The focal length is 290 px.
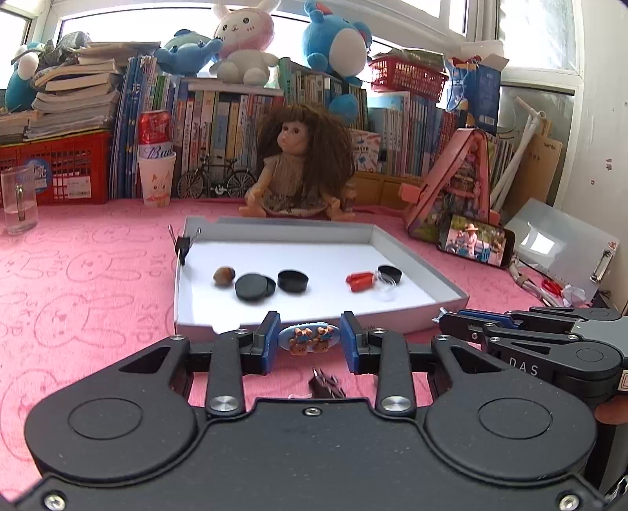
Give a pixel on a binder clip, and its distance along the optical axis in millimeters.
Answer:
(183, 246), 292 millimeters

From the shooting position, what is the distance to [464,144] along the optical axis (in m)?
0.48

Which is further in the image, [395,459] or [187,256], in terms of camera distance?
[187,256]

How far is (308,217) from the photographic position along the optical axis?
57.0 cm

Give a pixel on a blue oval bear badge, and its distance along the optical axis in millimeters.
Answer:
[310,337], 139 millimeters

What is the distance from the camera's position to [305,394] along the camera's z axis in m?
0.19

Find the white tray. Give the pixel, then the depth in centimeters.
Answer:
(428, 271), 36.5 centimeters

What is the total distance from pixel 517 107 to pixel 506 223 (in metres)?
0.45

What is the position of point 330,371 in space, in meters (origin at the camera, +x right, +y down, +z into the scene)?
(0.014, 0.098, 0.219)

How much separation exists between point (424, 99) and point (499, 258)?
18.53 inches

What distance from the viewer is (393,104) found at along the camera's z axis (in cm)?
67.1

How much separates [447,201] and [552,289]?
29.1cm

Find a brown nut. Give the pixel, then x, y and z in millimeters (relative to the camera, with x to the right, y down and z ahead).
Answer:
(224, 276), at (-91, 29, 294)

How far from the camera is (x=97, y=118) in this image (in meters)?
0.40

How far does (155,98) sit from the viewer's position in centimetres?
47.7

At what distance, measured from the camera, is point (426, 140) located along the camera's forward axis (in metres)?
0.74

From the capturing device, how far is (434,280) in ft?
1.16

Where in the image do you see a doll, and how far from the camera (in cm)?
[302, 165], 54.0 cm

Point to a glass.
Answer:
(19,201)

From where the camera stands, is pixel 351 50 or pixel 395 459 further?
pixel 351 50

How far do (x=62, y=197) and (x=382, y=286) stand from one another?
24.83 inches

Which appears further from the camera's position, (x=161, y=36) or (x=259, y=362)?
(x=161, y=36)

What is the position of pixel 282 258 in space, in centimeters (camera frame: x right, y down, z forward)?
(-4.0, 1.3, 38.4)
